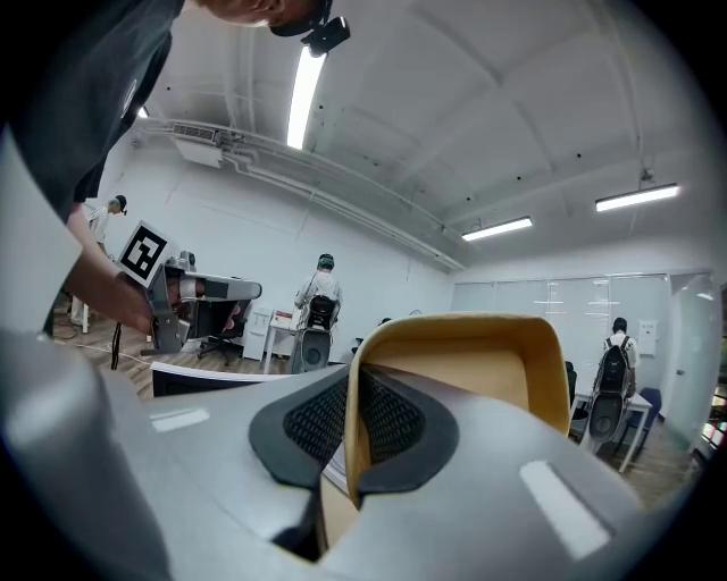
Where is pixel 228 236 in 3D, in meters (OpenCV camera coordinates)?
(-2.310, -0.853, 2.439)

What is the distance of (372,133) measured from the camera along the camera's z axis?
85.96 inches

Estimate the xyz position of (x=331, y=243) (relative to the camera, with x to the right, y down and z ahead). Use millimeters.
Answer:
(-620, -817, 3176)

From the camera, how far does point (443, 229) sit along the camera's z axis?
2826 mm

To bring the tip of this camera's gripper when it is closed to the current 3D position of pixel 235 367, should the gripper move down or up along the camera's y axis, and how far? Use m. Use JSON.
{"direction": "down", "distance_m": 1.054}

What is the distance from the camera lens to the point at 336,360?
3076 millimetres

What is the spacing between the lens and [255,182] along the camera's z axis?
2610 millimetres

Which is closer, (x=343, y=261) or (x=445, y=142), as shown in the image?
(x=445, y=142)

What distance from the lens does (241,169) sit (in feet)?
7.17

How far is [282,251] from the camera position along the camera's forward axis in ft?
9.24

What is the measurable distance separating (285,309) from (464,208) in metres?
4.04

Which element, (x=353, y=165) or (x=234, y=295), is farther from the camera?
(x=353, y=165)

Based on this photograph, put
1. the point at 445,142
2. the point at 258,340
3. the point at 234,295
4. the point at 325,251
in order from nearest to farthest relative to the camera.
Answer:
the point at 234,295 → the point at 445,142 → the point at 258,340 → the point at 325,251

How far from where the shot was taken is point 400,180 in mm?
2888

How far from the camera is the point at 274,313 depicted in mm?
2651

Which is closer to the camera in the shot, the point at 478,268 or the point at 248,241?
the point at 248,241

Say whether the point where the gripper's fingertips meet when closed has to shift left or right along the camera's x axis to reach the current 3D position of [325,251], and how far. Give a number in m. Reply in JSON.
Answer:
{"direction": "left", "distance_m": 0.708}

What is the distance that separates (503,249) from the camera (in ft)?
10.35

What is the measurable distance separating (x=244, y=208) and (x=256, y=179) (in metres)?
0.62

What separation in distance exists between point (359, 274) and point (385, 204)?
1.62m

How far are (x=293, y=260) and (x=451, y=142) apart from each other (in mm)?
3094

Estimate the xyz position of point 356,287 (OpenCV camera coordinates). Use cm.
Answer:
(-14.9, 2.7, 331.1)

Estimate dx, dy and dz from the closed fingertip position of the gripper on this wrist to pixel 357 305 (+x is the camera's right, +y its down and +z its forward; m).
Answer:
(-0.119, 0.325, 3.185)

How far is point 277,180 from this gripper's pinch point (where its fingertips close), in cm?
310.4

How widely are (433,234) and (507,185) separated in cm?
197.5

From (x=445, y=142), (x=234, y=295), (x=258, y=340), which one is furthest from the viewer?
(x=258, y=340)

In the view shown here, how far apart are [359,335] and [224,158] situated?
403.5 centimetres
